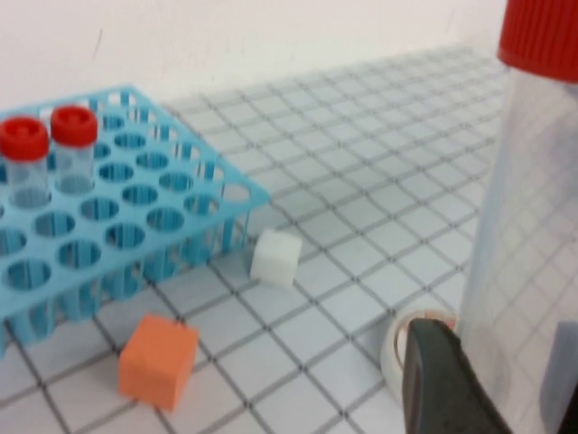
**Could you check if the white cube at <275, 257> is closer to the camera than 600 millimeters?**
Yep.

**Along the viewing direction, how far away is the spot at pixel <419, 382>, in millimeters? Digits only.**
87

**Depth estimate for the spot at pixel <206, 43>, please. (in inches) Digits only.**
24.2

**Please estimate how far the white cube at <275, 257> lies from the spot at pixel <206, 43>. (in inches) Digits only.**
12.1

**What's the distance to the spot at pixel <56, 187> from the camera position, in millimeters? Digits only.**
391

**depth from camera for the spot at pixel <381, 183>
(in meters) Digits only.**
0.590

